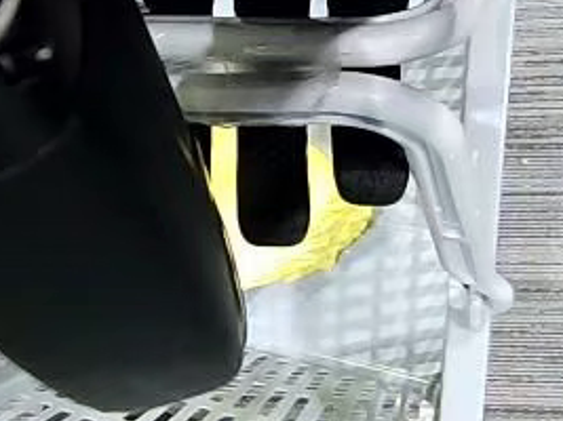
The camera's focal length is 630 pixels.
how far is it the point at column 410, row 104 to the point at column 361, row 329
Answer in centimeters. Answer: about 47.5 cm
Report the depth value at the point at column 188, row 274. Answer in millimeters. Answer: about 108 mm
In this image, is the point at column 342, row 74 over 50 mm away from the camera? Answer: yep
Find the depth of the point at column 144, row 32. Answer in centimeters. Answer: about 7.7 cm
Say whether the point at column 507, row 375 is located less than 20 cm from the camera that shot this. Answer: nope
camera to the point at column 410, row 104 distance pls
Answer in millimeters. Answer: about 122 mm
